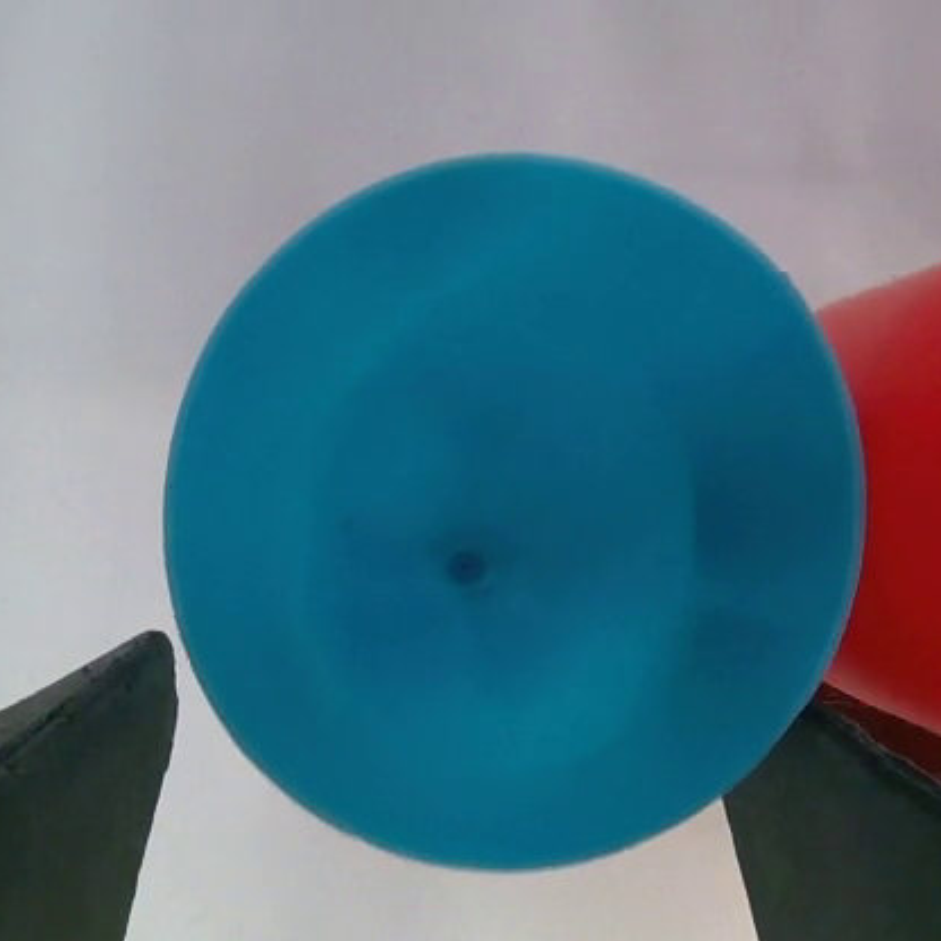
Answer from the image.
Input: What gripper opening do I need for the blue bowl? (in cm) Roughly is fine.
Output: Roughly 8 cm.
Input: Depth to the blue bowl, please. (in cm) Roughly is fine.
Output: Roughly 11 cm.
